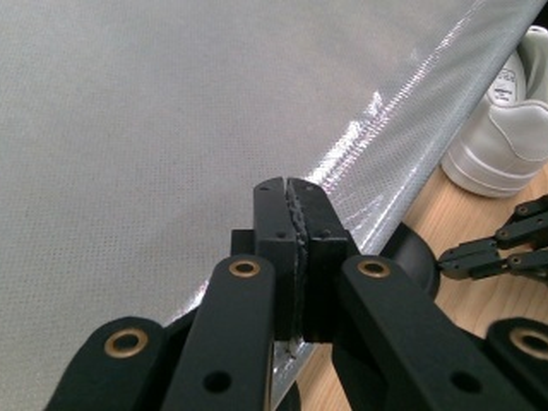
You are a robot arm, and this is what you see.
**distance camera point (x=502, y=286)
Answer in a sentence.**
The camera is 33.5 cm from point (x=502, y=286).

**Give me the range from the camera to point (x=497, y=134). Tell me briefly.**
Maybe 32.4 cm.

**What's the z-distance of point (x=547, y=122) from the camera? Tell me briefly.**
Maybe 30.2 cm.

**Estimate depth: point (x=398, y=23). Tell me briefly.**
Estimated at 17.0 cm.

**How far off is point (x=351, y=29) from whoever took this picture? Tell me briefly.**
About 16.6 cm from the camera.

